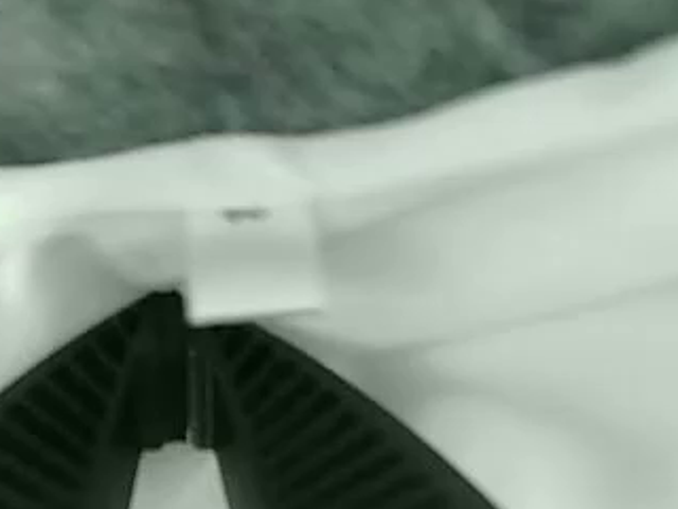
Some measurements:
1. Are the camera and the spot at (310,467) separated by more than 0.044 metres? Reply YES or NO.
YES
2. Are the camera and the spot at (5,459) separated by more than 0.071 metres? Reply YES or NO.
YES
3. Are the camera and the spot at (388,459) separated by more than 0.04 metres? Reply YES or NO.
YES
4. Are the camera and the spot at (344,461) separated by more than 0.08 metres? Reply YES or NO.
YES
5. Are the camera and the spot at (471,240) separated by more than 0.29 metres? Reply YES or NO.
NO
6. Are the camera and the spot at (22,486) separated by more than 0.04 metres? Reply YES or NO.
YES
